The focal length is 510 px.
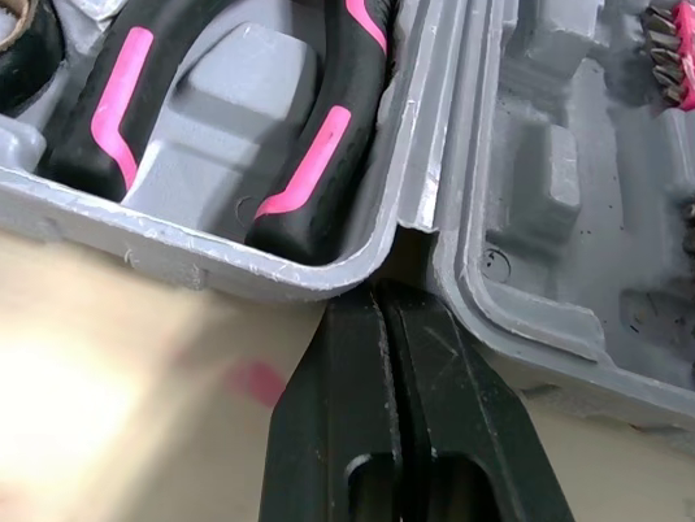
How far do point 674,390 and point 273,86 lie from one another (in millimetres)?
93

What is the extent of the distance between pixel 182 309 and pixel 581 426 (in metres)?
0.079

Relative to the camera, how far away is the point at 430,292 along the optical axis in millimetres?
86

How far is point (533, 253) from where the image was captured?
4.44 inches

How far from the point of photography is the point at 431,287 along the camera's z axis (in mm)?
85

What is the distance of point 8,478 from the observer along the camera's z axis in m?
0.073

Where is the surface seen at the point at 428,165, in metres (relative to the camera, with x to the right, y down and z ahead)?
(0.015, -0.017, 0.092)

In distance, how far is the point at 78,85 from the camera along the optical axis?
9.5 centimetres

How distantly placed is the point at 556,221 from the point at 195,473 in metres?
0.086

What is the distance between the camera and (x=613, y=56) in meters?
0.152

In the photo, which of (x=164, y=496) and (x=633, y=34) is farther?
(x=633, y=34)

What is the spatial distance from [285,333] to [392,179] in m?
0.034

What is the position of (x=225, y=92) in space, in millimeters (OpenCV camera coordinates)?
(-25, -34, 102)

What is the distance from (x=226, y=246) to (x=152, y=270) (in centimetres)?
1.9

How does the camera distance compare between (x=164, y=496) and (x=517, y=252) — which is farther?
(x=517, y=252)

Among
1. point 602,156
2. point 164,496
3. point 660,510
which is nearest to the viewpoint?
point 164,496

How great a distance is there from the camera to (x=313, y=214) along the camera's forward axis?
8.4 cm

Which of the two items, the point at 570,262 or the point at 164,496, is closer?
the point at 164,496

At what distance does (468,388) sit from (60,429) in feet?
0.204

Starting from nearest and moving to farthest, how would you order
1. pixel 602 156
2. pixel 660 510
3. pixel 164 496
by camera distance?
pixel 164 496
pixel 660 510
pixel 602 156

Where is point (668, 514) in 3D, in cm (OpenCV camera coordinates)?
(6.1, 4.8, 9.9)

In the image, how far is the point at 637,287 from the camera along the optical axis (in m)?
0.115

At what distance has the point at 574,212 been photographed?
0.362 ft
